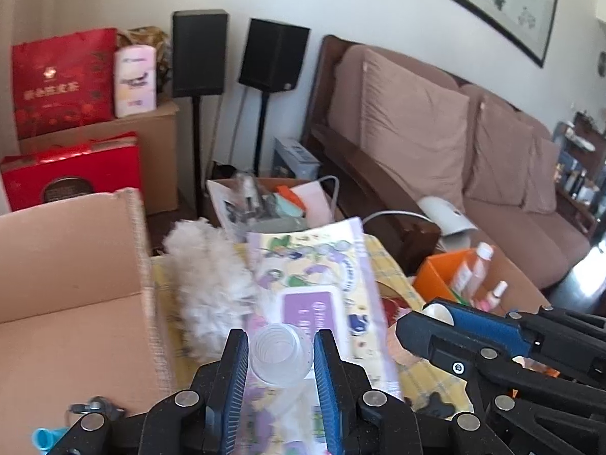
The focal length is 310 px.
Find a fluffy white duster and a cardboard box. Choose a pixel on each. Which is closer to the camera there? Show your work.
Fluffy white duster: at (212, 278), depth ≈ 32.1 cm
Cardboard box: at (20, 316), depth ≈ 27.8 cm
Comparison: 27.8 < 32.1
Closer to the camera: cardboard box
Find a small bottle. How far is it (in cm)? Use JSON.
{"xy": [472, 269], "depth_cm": 47.2}
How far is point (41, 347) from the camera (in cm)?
26.6
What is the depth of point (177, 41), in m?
0.573
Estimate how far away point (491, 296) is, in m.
0.524
